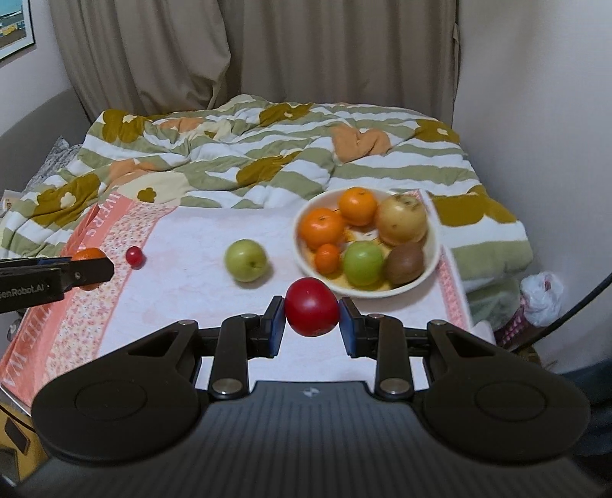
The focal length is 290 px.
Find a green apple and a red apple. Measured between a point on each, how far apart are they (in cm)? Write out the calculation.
Green apple: at (244, 259), depth ≈ 33.8 cm
Red apple: at (312, 311), depth ≈ 13.1 cm
Gap in the image plane ≈ 7.9 cm
Depth gap = 33.8 - 13.1 = 20.7 cm
Straight-line distance = sqrt(gap in the image plane^2 + depth gap^2) = sqrt(7.9^2 + 20.7^2) = 22.2 cm
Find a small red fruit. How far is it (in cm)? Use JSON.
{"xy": [135, 255], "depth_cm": 37.9}
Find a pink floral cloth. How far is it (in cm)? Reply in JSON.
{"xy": [126, 229], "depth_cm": 44.9}
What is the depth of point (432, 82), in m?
1.234
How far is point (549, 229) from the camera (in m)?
0.615
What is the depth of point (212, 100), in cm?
129.8
